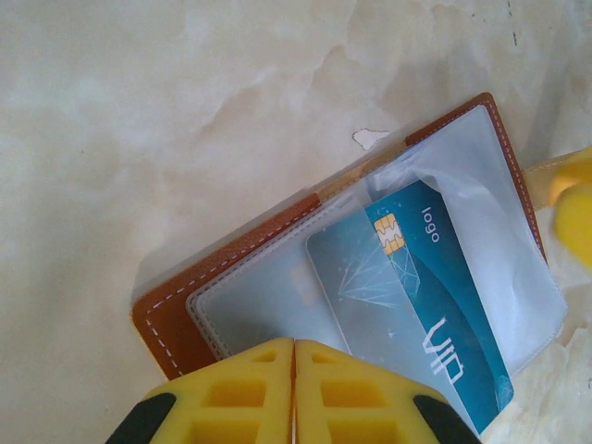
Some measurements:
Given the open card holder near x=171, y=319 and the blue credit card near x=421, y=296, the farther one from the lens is the blue credit card.
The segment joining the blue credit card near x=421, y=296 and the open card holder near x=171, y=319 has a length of 0.074 m.
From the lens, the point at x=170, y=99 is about 0.088 m away.
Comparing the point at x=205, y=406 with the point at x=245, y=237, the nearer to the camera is the point at x=205, y=406.
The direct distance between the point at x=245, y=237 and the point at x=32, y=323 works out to 0.050 m.
